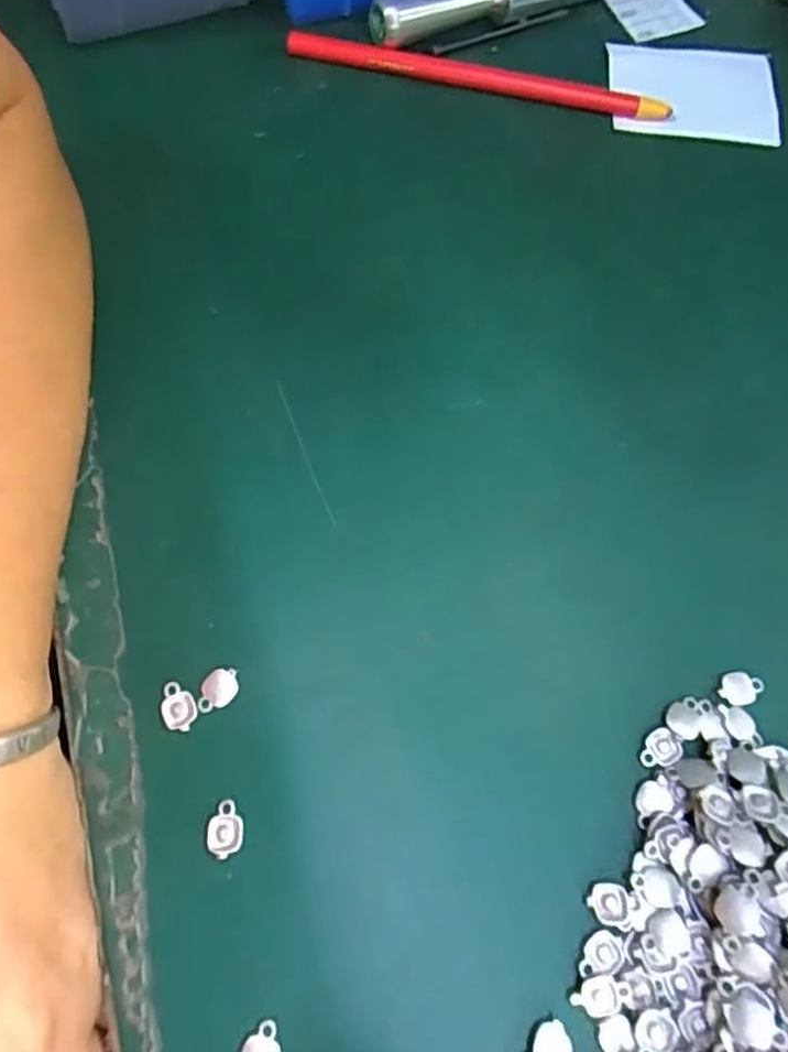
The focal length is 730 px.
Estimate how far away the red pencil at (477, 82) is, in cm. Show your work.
Edge pixels: (286, 41), (672, 114)
Actual size across the view ≈ 17.4 cm
Apparent size = √((672 - 286)² + (114 - 41)²) = 393 px
Depth = focal length × actual size / apparent size = 730 × 17.4 / 393 = 32.3 cm
